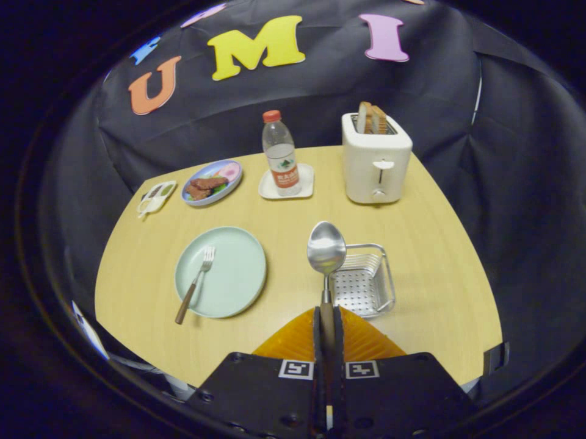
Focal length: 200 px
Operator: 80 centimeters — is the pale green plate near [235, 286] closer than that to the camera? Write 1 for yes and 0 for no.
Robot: 1
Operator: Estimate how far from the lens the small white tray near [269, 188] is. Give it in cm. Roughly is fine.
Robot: Approximately 51 centimeters
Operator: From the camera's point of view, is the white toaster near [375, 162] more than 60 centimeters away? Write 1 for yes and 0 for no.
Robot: 0
